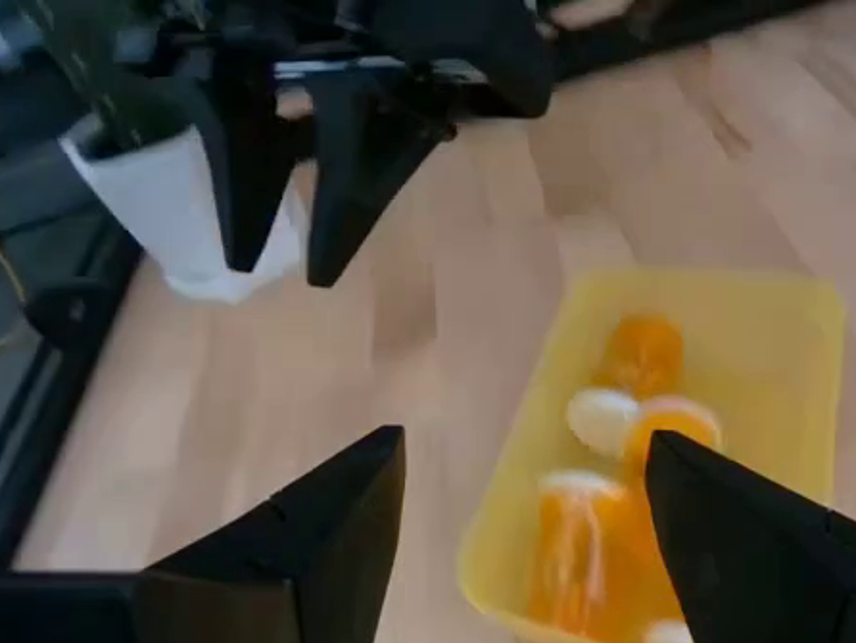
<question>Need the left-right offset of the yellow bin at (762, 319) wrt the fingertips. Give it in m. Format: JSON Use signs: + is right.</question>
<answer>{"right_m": 0.14}</answer>
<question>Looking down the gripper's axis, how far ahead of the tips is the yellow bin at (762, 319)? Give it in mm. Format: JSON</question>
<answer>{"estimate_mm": 203}</answer>
